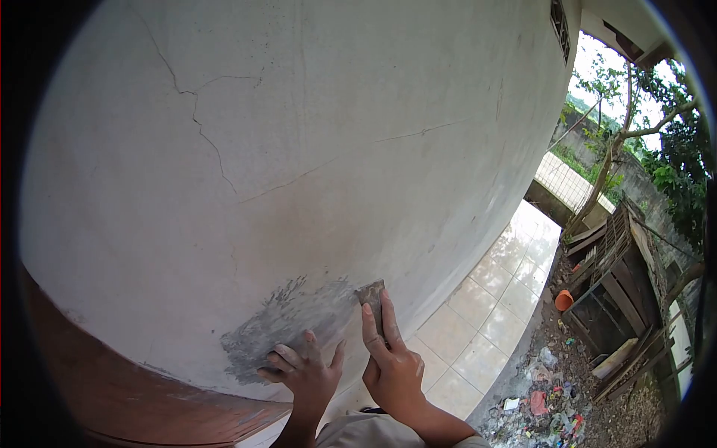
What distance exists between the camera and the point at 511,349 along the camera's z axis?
1474mm

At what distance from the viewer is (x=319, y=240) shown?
177 mm

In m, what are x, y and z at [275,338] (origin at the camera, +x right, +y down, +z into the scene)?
(-0.108, 0.123, 0.221)

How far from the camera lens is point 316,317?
26.4 cm

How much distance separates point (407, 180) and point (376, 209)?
44 mm

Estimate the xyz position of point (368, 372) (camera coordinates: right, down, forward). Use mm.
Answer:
(-4, 196, 269)

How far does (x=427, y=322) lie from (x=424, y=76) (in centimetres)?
185.5

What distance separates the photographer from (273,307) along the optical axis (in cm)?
18.4

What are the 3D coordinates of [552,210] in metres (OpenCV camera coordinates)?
(3.819, -0.394, 3.707)

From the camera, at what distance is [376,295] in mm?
312

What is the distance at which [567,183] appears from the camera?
3.685 m

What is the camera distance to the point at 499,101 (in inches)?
10.59

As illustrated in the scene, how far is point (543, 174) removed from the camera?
13.218 feet

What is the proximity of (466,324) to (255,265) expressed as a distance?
1.940 meters

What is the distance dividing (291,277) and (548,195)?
17.763 feet

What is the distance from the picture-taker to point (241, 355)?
7.46 inches
